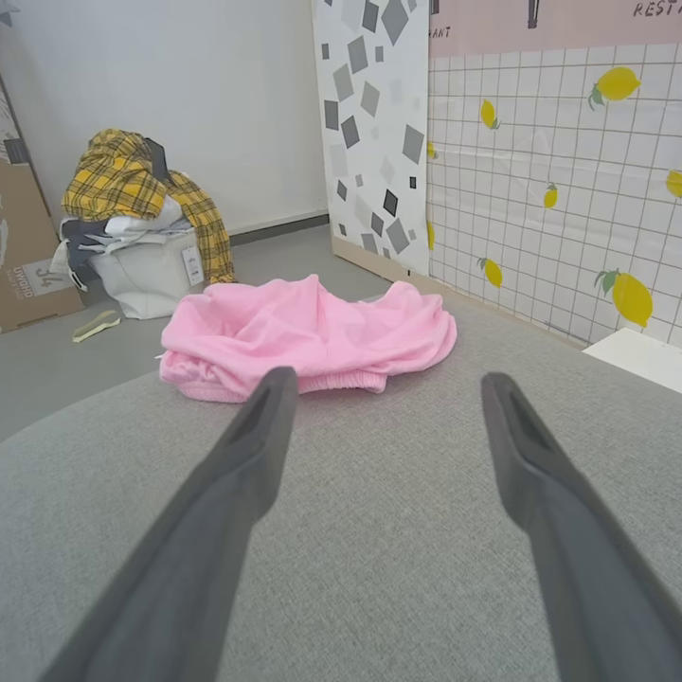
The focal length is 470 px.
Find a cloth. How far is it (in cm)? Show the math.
Pixel: (246, 330)
Edges: (163, 346), (455, 326)
Span in pixels = sqrt((455 - 163)**2 + (346 - 326)**2) = 293 px
Real span ~ 25.5 cm
Distance from the camera = focal length * real span / span in pixels = 470 * 25.5 / 293 = 40.9 cm
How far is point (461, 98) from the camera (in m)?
1.009
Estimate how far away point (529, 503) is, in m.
0.081
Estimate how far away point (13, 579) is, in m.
0.269
